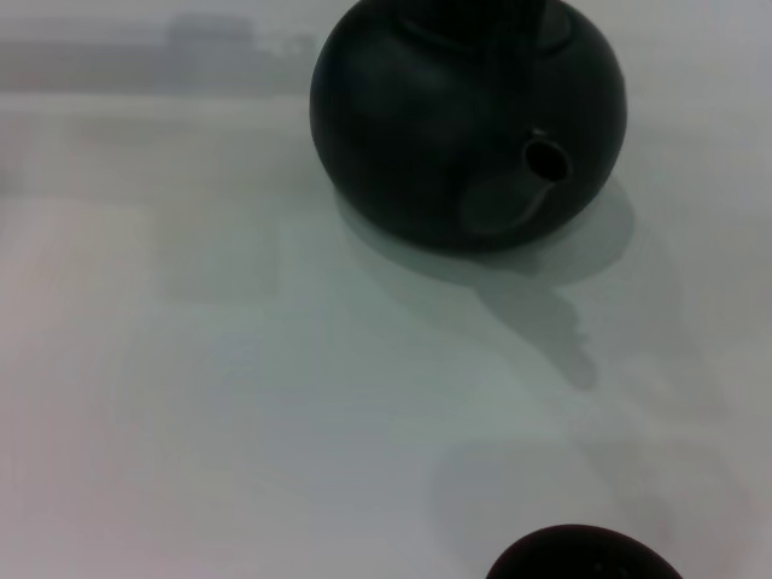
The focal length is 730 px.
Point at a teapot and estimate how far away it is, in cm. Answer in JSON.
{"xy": [471, 117], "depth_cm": 25.5}
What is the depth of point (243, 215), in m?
0.326
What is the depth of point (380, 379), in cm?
26.5
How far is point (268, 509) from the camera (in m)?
0.225
